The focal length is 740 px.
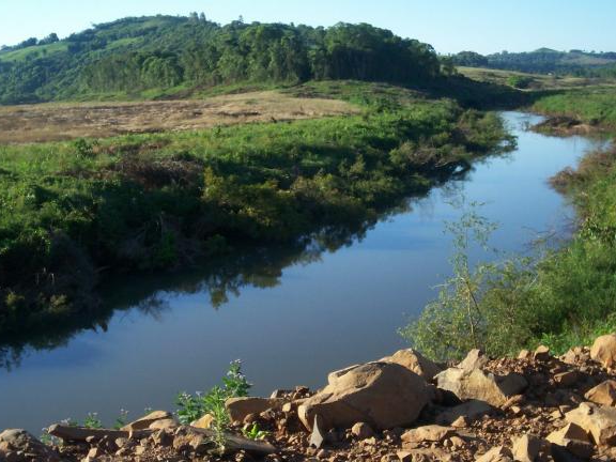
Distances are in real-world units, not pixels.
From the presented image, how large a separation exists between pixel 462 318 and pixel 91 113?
4262 centimetres

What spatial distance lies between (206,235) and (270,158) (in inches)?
247

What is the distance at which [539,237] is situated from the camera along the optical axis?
1821 cm

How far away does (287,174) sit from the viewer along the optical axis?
23.8m

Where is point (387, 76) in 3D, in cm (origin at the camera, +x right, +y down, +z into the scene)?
(784, -1524, 7282)

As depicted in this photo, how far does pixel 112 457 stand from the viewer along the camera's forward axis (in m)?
5.09

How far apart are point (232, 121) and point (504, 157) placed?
13.9 metres

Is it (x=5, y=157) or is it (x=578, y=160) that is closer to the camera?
(x=5, y=157)

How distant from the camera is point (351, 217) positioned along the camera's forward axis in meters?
22.2

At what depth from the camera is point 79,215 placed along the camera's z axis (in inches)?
650

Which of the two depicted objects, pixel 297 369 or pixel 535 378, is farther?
pixel 297 369

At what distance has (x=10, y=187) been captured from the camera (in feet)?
56.5

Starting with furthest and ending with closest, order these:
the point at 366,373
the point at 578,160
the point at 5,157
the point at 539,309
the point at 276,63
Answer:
1. the point at 276,63
2. the point at 578,160
3. the point at 5,157
4. the point at 539,309
5. the point at 366,373

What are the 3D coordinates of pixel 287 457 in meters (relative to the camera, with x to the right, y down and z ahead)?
(-0.15, 1.63, 5.29)

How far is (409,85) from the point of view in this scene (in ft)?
230

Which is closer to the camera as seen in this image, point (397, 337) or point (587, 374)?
point (587, 374)

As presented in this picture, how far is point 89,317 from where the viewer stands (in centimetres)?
1440

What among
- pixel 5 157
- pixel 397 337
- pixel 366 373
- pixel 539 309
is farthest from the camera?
pixel 5 157

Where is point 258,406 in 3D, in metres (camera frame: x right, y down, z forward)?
(-0.43, 1.51, 6.31)

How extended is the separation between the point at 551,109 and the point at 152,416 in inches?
2188

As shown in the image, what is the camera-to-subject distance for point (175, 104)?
5528cm

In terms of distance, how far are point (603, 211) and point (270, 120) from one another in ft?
74.7

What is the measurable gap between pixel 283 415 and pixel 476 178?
26010 mm
